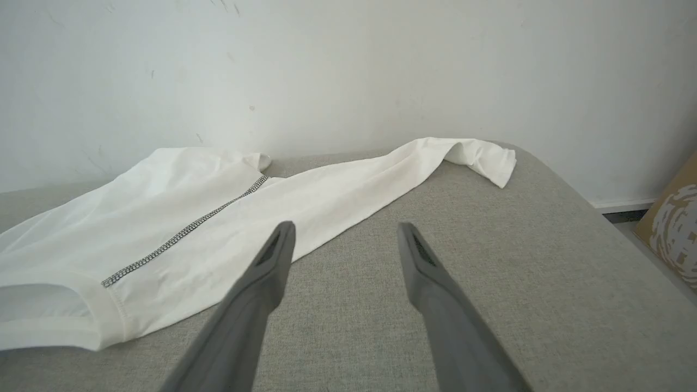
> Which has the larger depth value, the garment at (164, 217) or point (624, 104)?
point (624, 104)
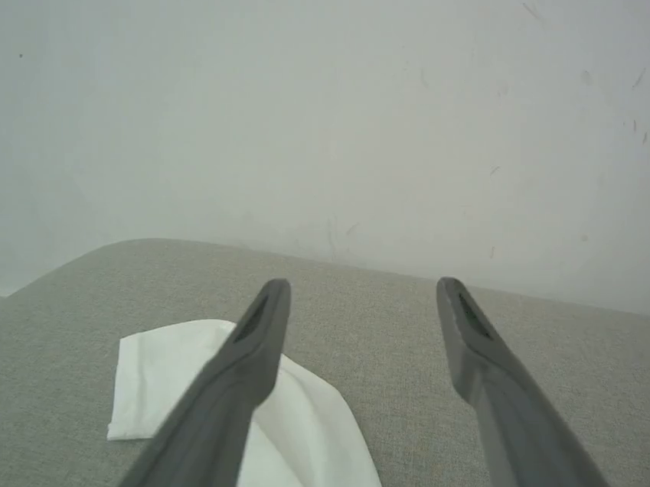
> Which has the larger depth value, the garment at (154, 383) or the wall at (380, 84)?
the wall
